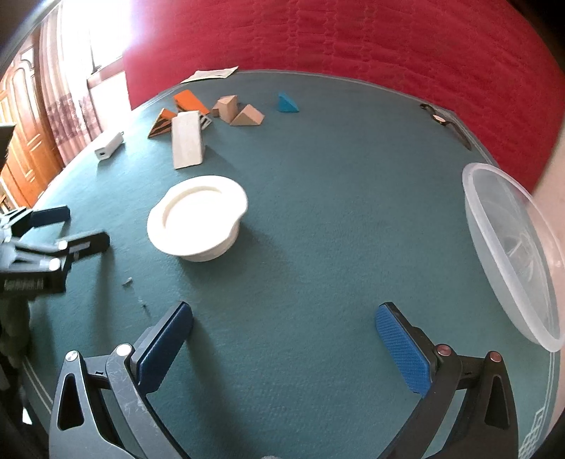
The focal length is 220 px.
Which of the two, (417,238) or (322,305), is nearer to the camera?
(322,305)

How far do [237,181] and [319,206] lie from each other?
0.232ft

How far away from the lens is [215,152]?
0.669 feet

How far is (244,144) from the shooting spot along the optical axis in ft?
0.69

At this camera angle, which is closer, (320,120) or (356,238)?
(356,238)

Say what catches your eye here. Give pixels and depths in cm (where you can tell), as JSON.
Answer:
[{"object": "long white wooden wedge", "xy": [187, 141], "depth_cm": 18.5}, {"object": "red quilted cloth", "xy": [353, 39]}, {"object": "small blue wedge", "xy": [286, 103], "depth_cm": 25.6}, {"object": "white round flanged dish", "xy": [197, 219], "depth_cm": 12.6}, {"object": "white charger block", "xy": [110, 145], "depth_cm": 21.3}, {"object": "clear round plastic tub", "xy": [511, 254]}]

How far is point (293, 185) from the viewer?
170 millimetres

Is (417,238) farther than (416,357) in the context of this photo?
Yes

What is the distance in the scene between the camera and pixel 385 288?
0.12 metres

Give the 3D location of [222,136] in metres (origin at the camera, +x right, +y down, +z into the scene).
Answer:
(-0.068, -0.117, 0.224)

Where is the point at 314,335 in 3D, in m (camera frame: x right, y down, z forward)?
(0.017, 0.050, 0.104)

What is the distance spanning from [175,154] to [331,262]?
17.7 cm

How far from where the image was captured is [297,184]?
0.17 meters

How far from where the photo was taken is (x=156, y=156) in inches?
8.14

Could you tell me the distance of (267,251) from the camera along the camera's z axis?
0.439 ft

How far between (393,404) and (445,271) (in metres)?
0.10

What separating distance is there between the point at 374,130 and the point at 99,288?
33.9 centimetres

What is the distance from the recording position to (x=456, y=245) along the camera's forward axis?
5.35 inches
